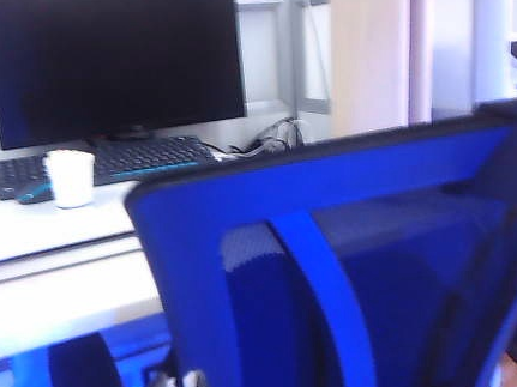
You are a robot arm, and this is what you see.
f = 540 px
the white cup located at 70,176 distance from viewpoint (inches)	36
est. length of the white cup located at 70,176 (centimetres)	10
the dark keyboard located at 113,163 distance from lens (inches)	46
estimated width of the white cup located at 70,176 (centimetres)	7
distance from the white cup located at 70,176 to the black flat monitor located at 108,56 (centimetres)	39
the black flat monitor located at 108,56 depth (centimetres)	121
